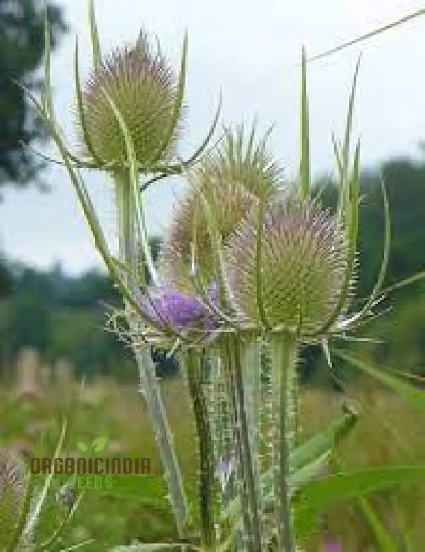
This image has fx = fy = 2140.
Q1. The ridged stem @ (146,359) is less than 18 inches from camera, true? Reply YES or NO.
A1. NO

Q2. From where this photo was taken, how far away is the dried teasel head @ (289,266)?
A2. roughly 35.4 inches

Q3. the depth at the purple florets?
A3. roughly 36.2 inches

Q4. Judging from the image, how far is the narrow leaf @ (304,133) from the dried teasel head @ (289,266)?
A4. roughly 2.3 inches

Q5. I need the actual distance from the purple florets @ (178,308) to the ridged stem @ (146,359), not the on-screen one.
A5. roughly 2.6 inches

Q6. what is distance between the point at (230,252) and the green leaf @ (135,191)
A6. roughly 2.0 inches

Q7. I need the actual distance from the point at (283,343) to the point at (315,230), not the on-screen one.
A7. roughly 2.5 inches

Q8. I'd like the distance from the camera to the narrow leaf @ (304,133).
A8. roughly 34.8 inches

